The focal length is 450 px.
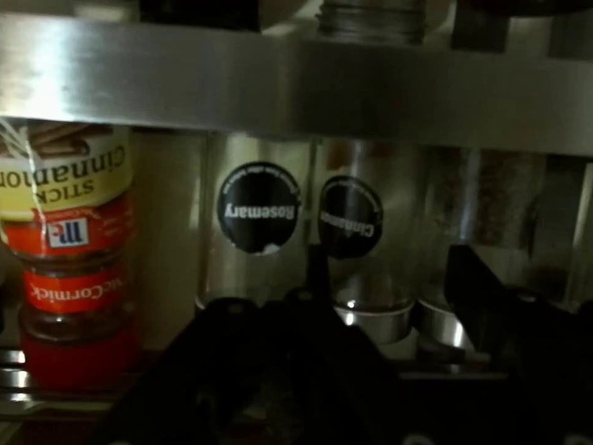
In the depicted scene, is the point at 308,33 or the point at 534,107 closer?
the point at 534,107

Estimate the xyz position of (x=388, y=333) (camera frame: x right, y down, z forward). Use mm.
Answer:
(36, 43, 175)

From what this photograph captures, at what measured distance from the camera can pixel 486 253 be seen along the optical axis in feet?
0.565

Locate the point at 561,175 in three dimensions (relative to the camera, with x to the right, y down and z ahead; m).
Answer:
(0.122, -0.022, 0.208)

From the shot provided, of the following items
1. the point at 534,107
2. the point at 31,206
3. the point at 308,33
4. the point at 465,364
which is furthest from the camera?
the point at 465,364

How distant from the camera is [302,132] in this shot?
119 millimetres

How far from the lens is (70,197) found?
14.3 centimetres

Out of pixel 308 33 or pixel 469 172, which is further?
pixel 308 33

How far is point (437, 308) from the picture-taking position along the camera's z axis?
0.587 ft

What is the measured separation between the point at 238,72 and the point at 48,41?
4.6 centimetres

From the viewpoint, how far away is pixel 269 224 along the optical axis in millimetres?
154

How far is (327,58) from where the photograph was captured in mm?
116

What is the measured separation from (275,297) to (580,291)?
12.9cm

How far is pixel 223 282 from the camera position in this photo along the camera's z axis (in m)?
0.160

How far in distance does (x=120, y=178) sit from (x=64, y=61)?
0.048 m

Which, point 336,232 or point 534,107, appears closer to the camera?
point 534,107

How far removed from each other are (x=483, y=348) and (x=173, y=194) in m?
0.139

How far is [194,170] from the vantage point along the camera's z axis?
200 millimetres

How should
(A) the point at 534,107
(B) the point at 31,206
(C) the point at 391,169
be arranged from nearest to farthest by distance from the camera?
(A) the point at 534,107, (B) the point at 31,206, (C) the point at 391,169

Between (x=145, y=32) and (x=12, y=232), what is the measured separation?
81 millimetres

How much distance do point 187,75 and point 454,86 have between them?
0.069 m

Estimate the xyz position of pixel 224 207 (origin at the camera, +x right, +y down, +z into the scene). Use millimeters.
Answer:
(-24, -5, 154)

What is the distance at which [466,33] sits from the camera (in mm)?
200
